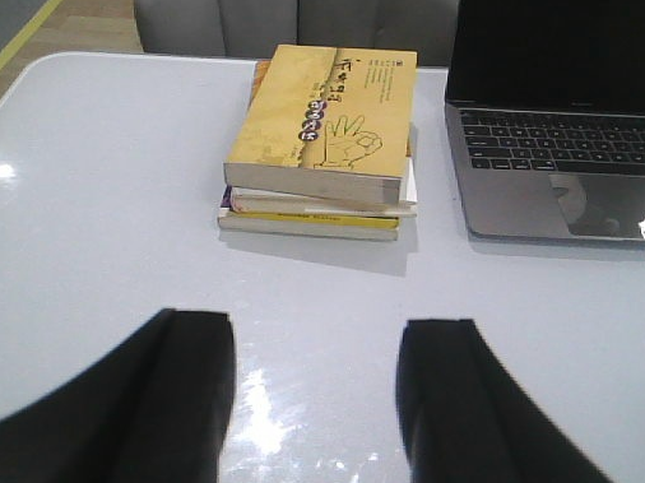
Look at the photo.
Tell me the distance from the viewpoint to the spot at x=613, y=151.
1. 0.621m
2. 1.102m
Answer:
1
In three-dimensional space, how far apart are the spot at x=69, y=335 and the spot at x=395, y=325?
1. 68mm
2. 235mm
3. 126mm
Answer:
2
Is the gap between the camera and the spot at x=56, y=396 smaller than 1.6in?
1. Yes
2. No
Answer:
2
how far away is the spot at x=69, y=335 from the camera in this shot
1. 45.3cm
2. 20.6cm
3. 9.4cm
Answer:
1
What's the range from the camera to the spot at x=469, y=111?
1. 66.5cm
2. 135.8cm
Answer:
1
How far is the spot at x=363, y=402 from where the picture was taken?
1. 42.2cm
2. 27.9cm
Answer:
1
